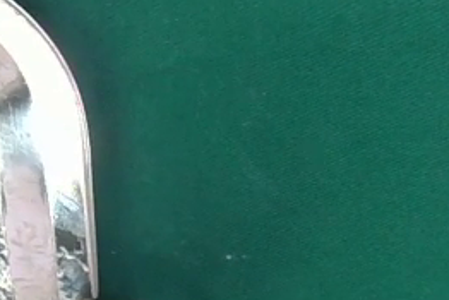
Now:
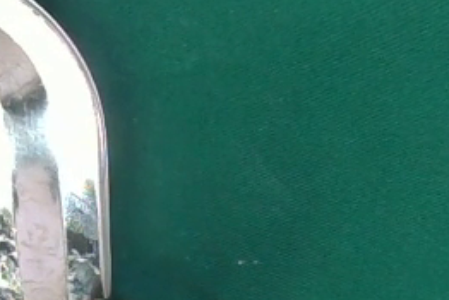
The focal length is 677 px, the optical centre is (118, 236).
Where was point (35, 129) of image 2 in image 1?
[20, 128]
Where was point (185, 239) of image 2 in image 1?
[173, 234]
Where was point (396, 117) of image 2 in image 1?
[379, 110]
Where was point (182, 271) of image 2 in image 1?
[171, 267]
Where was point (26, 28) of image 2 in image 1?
[10, 28]
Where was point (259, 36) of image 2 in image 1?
[240, 32]
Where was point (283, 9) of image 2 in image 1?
[263, 4]
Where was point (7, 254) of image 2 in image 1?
out of view
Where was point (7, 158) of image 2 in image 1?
out of view
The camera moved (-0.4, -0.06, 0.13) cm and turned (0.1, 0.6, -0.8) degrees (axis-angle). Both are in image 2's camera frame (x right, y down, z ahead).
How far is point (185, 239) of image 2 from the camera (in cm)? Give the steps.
Match in image 1: (173, 234)
Lens distortion: small
Without the rotation = (173, 234) rotated by (-0.1, -0.6, 0.8) degrees = (166, 236)
Disparity in x = 166 − 185 = -19 px
Pixels from centre = 166 − 118 = 48 px
Depth = (focal length × move right − pixels from centre × move ahead) ÷ disparity = (677 × (-0.4) − 48 × 0.13) ÷ (-19) = (-270.8 − 6.24) ÷ (-19) = -277.04 ÷ (-19) = 14.6 cm
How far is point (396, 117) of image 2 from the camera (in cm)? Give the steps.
Match in image 1: (379, 110)
Lens distortion: small
Without the rotation = (379, 110) rotated by (-0.1, -0.6, 0.8) degrees = (373, 115)
Disparity in x = 373 − 396 = -23 px
Pixels from centre = 373 − 118 = 255 px
Depth = (focal length × move right − pixels from centre × move ahead) ÷ disparity = (677 × (-0.4) − 255 × 0.13) ÷ (-23) = (-270.8 − 33.15) ÷ (-23) = -303.95 ÷ (-23) = 13.2 cm
